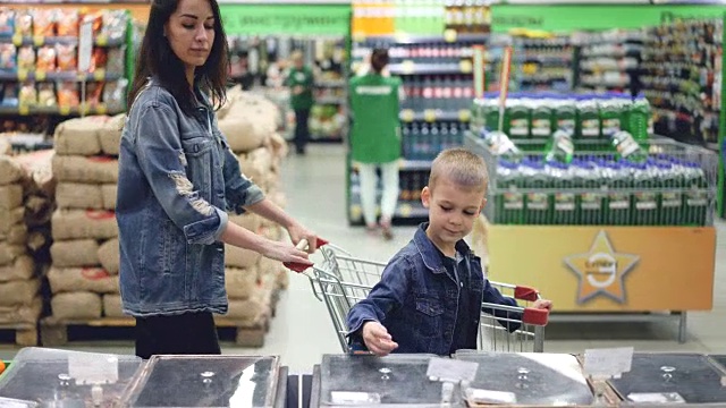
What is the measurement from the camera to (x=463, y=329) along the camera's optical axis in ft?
8.91

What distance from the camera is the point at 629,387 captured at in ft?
6.75

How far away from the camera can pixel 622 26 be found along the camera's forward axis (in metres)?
16.8

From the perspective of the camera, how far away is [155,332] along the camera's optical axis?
9.69 ft

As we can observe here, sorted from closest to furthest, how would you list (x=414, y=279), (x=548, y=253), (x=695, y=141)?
(x=414, y=279), (x=548, y=253), (x=695, y=141)

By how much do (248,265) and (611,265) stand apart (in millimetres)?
2085

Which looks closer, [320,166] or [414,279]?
[414,279]

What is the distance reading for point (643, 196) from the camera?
5.64m

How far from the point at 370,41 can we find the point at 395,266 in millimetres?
7592

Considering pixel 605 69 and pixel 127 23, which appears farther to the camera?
pixel 605 69

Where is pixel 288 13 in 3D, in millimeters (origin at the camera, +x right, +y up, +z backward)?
(-1280, 3292, -16984)

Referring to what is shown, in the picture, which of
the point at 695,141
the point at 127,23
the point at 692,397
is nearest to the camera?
the point at 692,397

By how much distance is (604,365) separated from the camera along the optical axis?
208 centimetres

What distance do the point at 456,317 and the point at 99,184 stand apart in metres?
3.35

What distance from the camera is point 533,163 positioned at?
5703 millimetres

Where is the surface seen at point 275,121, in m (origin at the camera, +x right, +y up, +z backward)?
(-0.66, 0.62, -7.38)

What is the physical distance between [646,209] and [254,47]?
12566mm

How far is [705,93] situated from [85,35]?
7.81 meters

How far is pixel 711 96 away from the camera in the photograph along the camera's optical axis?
451 inches

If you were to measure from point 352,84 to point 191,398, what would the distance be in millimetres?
7220

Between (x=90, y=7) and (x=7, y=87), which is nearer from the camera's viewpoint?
(x=7, y=87)

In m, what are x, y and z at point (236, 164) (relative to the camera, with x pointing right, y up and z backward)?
(-0.41, 0.13, -3.23)

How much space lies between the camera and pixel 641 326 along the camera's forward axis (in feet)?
20.5
